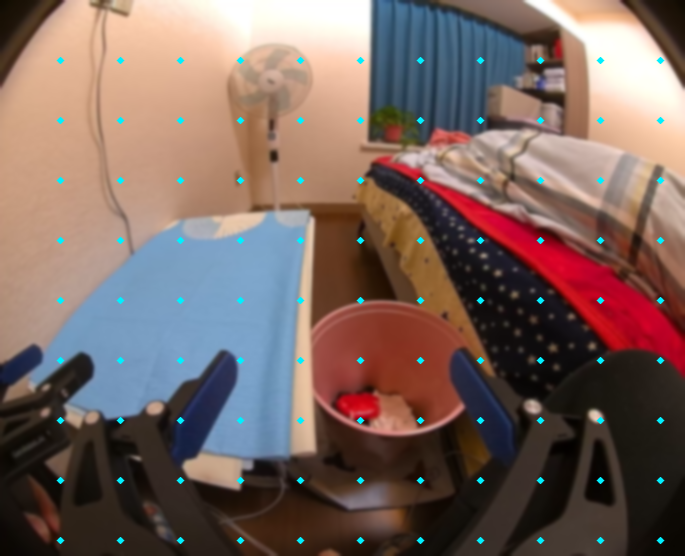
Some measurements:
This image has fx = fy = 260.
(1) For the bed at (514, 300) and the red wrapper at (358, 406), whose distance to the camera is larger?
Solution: The red wrapper, I'd say.
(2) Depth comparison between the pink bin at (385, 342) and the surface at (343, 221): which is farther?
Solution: My answer is the surface at (343, 221).
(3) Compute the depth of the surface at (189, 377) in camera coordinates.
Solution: I'd estimate 10.0in.
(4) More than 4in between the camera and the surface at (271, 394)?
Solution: yes
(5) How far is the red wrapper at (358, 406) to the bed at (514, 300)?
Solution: Straight line: 12.9in.
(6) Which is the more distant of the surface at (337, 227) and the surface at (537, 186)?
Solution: The surface at (337, 227) lies farther out.
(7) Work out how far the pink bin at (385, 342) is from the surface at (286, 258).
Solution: They're about 9.7in apart.
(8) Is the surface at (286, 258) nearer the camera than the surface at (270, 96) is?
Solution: yes
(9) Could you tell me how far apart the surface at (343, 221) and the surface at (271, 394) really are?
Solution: I'd say 59.1in.
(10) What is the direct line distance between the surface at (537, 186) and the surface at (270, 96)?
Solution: 51.5in
